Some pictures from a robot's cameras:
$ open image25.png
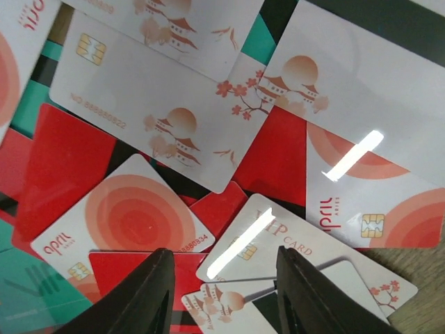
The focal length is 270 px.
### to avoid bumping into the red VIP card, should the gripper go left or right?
Right.

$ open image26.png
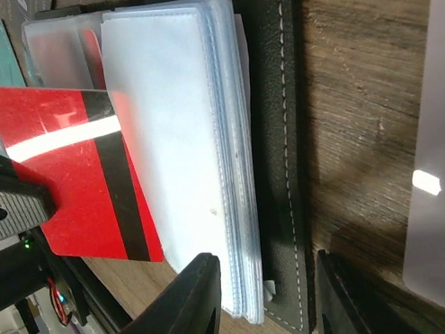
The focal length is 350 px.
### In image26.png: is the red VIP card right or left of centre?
Left.

